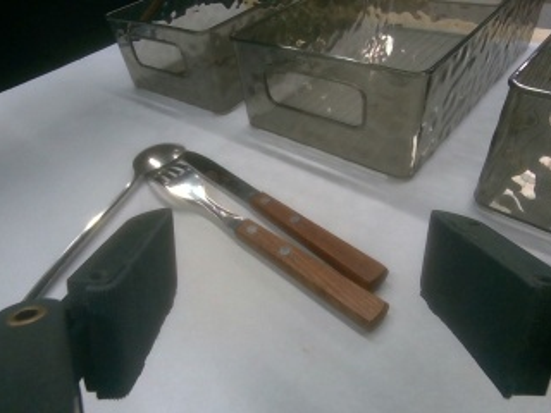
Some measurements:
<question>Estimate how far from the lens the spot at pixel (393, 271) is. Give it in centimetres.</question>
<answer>about 20 centimetres</answer>
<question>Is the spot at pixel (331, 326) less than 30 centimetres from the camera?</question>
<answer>yes</answer>
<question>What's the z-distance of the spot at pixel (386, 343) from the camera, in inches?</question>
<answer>about 7 inches</answer>
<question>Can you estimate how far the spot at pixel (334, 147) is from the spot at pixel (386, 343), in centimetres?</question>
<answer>about 15 centimetres</answer>
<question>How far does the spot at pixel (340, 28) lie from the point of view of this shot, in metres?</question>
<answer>about 0.39 metres</answer>
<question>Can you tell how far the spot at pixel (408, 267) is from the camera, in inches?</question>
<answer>about 8 inches</answer>
